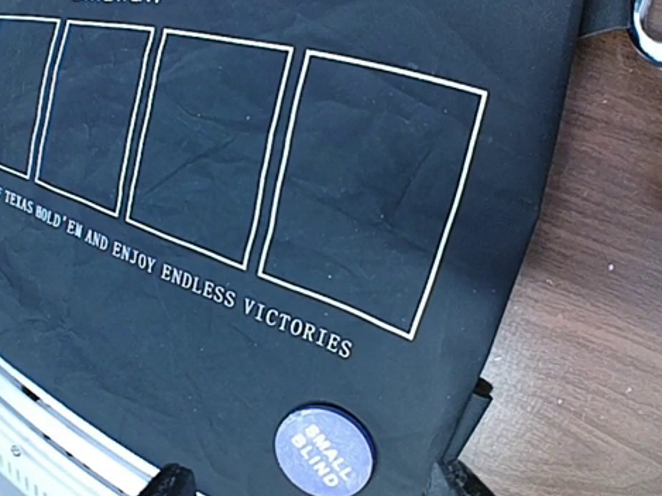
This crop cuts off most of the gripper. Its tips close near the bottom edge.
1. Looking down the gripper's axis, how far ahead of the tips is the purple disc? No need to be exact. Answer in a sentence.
Along where the gripper points, the separation between its tips and the purple disc is 0.08 meters.
